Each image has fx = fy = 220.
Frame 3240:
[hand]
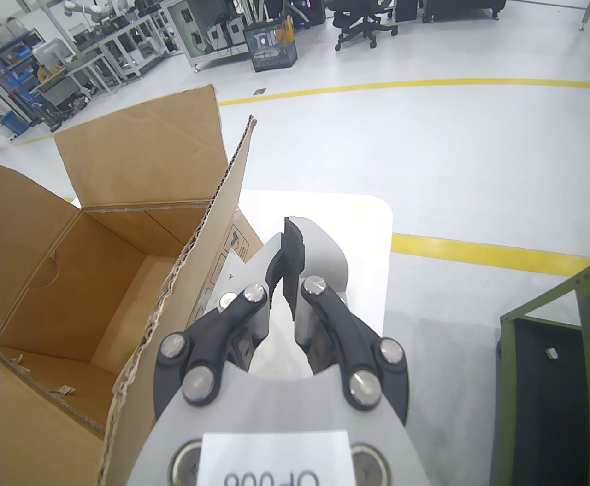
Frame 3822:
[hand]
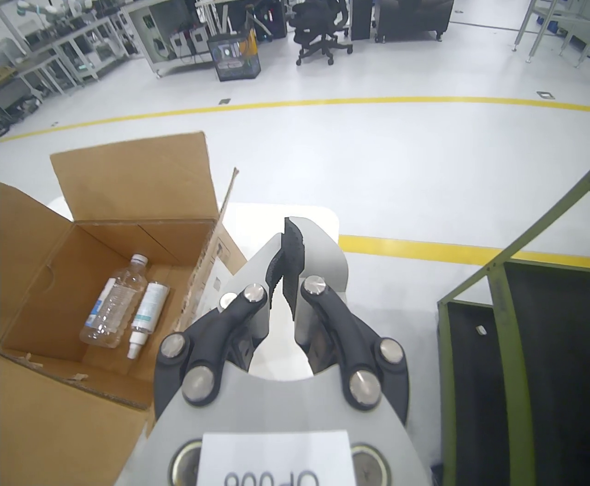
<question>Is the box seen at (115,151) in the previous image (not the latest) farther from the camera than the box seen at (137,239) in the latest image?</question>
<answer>No.</answer>
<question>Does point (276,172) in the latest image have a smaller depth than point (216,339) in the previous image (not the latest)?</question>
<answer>No.</answer>
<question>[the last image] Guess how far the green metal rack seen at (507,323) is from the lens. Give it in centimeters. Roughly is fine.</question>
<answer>45 centimeters.</answer>
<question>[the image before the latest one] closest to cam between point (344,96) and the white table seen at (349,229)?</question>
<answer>The white table seen at (349,229).</answer>
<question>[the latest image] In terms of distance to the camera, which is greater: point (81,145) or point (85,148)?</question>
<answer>Point (81,145).</answer>
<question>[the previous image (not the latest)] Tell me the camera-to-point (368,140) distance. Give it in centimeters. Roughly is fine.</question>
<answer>138 centimeters.</answer>
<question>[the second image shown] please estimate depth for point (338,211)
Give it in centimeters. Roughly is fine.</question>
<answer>125 centimeters.</answer>
